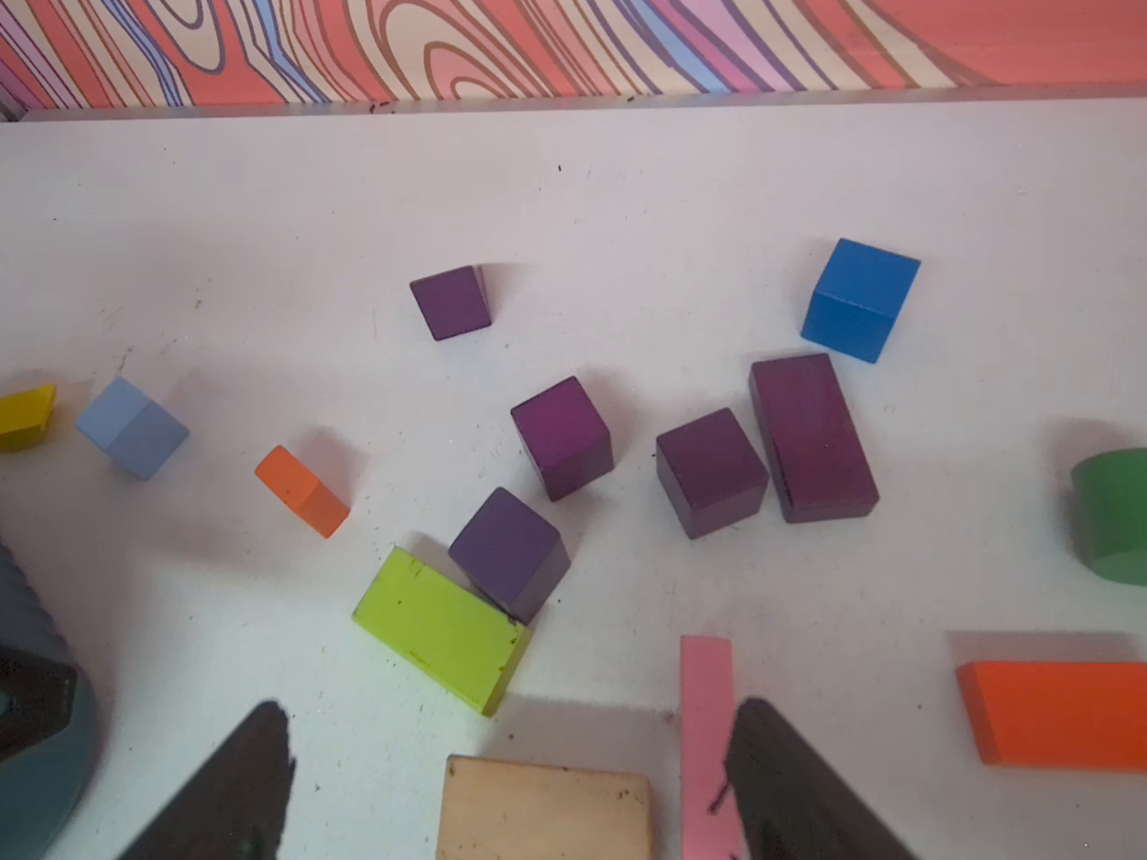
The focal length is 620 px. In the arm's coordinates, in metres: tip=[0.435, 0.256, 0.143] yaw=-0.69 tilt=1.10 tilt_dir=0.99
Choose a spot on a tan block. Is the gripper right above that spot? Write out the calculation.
Tan block: at (549, 832)
Spot straight below the gripper: (581, 796)
Offset right in the image ≈ -0.009 m
Offset up in the image ≈ -0.008 m
Image right, in the arm's axes = (cos(yaw), sin(yaw)) = (cos(-0.69), sin(-0.69)) = (0.771, -0.637)
Image up, in the arm's axes = (-sin(yaw), cos(yaw)) = (0.637, 0.771)
Move = offset right × image right + offset up × image up = -0.009 × (0.771, -0.637) + (-0.008) × (0.637, 0.771) = (-0.012, 0.000) m
Target = tip + move = (0.435, 0.256) + (-0.012, 0.000) = (0.423, 0.256) m
Distance to move = √((-0.012)² + 0.000²) = 0.012 m
Lined up (within 0.02 m)? 0.012 < 0.02, so yes
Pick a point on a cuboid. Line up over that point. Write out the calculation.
Cuboid: at (812, 437)
Spot straight below the gripper: (581, 796)
Offset right in the image ≈ 0.091 m
Offset up in the image ≈ 0.108 m
Image right, in the arm's axes = (cos(yaw), sin(yaw)) = (cos(-0.69), sin(-0.69)) = (0.771, -0.637)
Image up, in the arm's axes = (-sin(yaw), cos(yaw)) = (0.637, 0.771)
Move = offset right × image right + offset up × image up = 0.091 × (0.771, -0.637) + 0.108 × (0.637, 0.771) = (0.139, 0.025) m
Target = tip + move = (0.435, 0.256) + (0.139, 0.025) = (0.574, 0.281) m
Distance to move = √(0.139² + 0.025²) = 0.141 m
Lined up to begin with (within 0.02 m)? 0.141 ≥ 0.02, so no
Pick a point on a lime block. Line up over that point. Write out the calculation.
Lime block: at (441, 628)
Spot straight below the gripper: (581, 796)
Offset right in the image ≈ -0.049 m
Offset up in the image ≈ 0.050 m
Image right, in the arm's axes = (cos(yaw), sin(yaw)) = (cos(-0.69), sin(-0.69)) = (0.771, -0.637)
Image up, in the arm's axes = (-sin(yaw), cos(yaw)) = (0.637, 0.771)
Move = offset right × image right + offset up × image up = -0.049 × (0.771, -0.637) + 0.050 × (0.637, 0.771) = (-0.006, 0.070) m
Target = tip + move = (0.435, 0.256) + (-0.006, 0.070) = (0.429, 0.326) m
Distance to move = √((-0.006)² + 0.070²) = 0.070 m
Lined up to begin with (within 0.02 m)? 0.070 ≥ 0.02, so no
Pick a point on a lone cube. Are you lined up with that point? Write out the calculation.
Lone cube: at (449, 300)
Spot straight below the gripper: (581, 796)
Offset right in the image ≈ -0.052 m
Offset up in the image ≈ 0.188 m
Image right, in the arm's axes = (cos(yaw), sin(yaw)) = (cos(-0.69), sin(-0.69)) = (0.771, -0.637)
Image up, in the arm's axes = (-sin(yaw), cos(yaw)) = (0.637, 0.771)
Move = offset right × image right + offset up × image up = -0.052 × (0.771, -0.637) + 0.188 × (0.637, 0.771) = (0.080, 0.178) m
Target = tip + move = (0.435, 0.256) + (0.080, 0.178) = (0.515, 0.434) m
Distance to move = √(0.080² + 0.178²) = 0.195 m
Lined up (within 0.02 m)? 0.195 ≥ 0.02, so no
